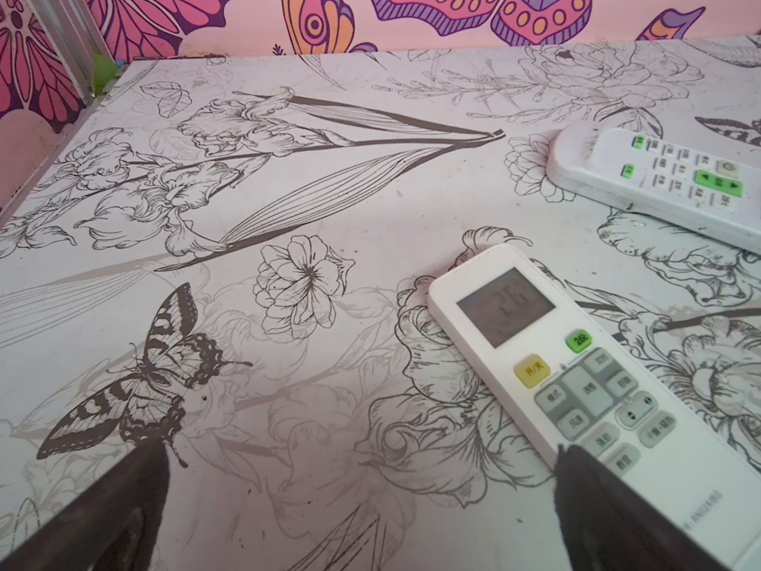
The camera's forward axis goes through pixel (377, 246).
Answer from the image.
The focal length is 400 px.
Query: what's the x/y/z offset of the white remote control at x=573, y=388 from the fingertips in millimeters? camera axes: x right, y down, z forward
Result: (87, 4, 63)
